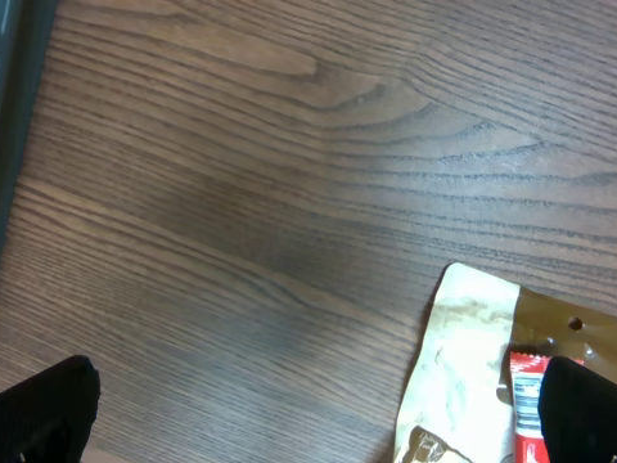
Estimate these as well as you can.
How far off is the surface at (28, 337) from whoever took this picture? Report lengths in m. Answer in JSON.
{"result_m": 0.276}
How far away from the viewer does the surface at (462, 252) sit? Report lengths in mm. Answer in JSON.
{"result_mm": 240}
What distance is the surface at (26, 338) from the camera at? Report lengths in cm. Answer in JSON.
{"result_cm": 27.7}
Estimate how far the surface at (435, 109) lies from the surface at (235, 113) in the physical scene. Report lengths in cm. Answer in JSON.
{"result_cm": 11.3}
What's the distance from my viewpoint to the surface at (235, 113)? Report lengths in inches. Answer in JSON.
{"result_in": 9.5}
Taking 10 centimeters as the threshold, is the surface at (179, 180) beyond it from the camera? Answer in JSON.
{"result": true}
